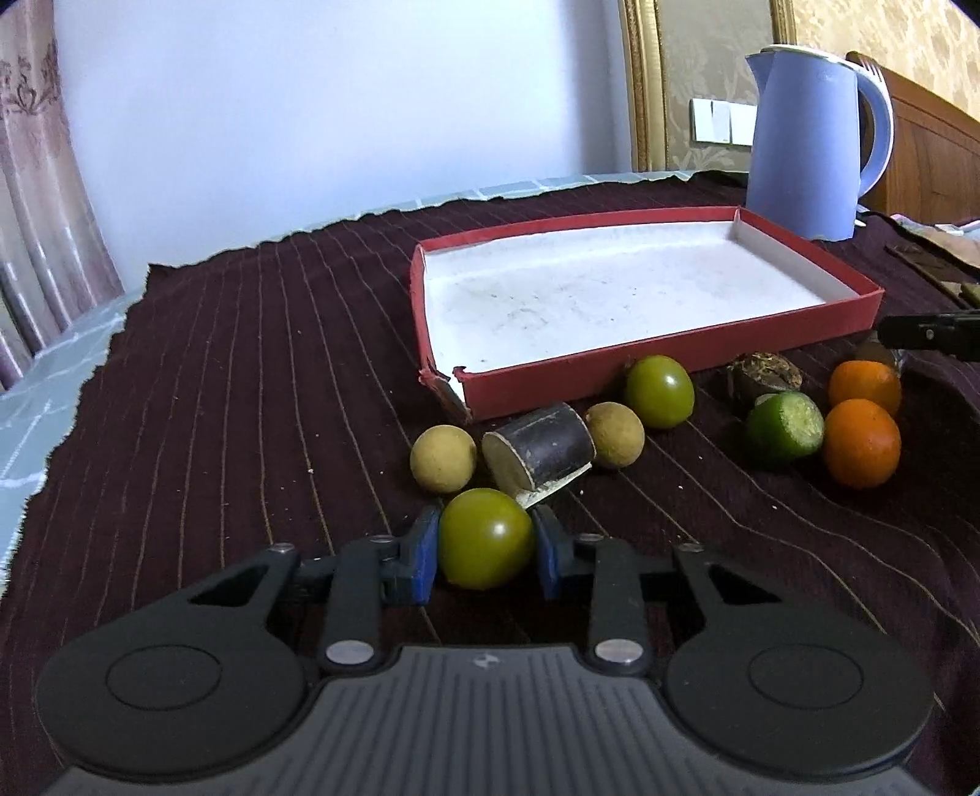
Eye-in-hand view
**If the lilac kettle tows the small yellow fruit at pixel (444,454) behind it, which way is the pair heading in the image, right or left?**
right

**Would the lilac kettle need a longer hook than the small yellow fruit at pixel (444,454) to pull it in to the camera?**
yes

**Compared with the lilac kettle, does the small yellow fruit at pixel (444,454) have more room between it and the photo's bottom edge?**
no

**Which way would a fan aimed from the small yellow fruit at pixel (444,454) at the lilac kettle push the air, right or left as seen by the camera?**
right

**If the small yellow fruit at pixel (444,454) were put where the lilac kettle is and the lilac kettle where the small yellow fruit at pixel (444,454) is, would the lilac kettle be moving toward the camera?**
yes

